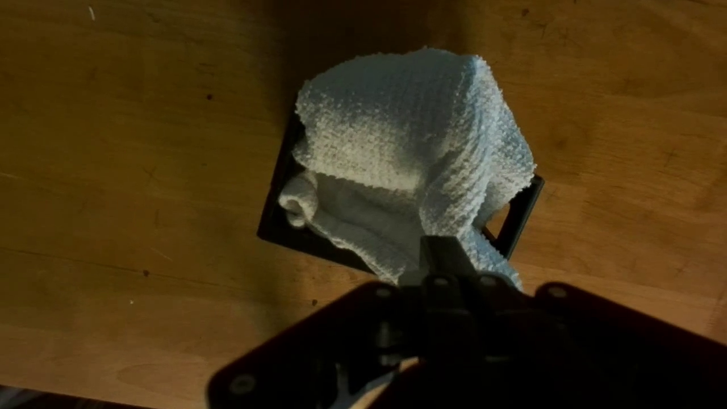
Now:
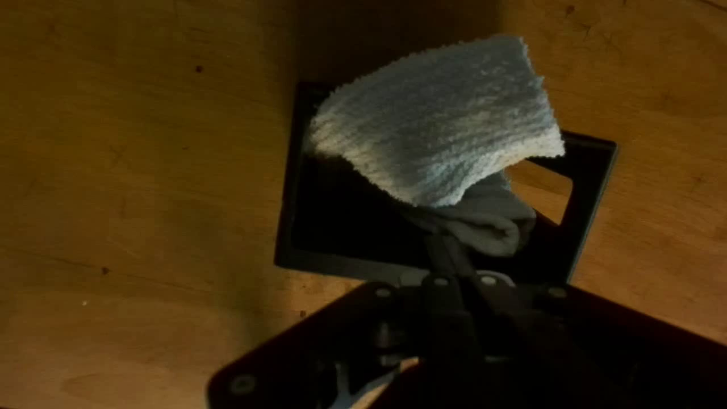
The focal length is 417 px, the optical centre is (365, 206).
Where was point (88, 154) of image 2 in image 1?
[126, 176]
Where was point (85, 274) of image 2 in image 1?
[130, 277]
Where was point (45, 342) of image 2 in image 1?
[102, 337]
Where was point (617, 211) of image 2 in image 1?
[594, 190]
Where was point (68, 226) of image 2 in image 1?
[114, 238]
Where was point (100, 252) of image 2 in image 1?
[141, 258]
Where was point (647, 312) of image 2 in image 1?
[637, 283]
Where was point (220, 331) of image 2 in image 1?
[245, 321]
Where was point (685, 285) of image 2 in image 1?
[672, 256]
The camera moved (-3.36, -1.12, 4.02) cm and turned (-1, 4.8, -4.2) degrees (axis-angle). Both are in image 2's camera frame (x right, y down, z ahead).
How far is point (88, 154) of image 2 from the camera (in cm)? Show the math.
In image 1: (126, 176)
Lens distortion: small
Corrected for the turn = (126, 176) rotated by (1, -4.8, 4.2) degrees = (80, 147)
Disparity in x = 80 - 88 = -8 px, too small to triangulate
Depth: about 29.1 cm
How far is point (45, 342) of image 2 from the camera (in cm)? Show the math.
In image 1: (102, 337)
Lens distortion: small
Corrected for the turn = (102, 337) rotated by (1, -4.8, 4.2) degrees = (42, 315)
Disparity in y = 315 - 342 = -27 px
Pixels from centre = 315 - 206 = 109 px
Depth = (focal length * move down - pixels from centre * move ahead) / disparity = (417 * (-1.12) - 109 * 4.02) / (-27) = (-467.04 - 438.18) / (-27) = -905.22 / (-27) = 33.5 cm
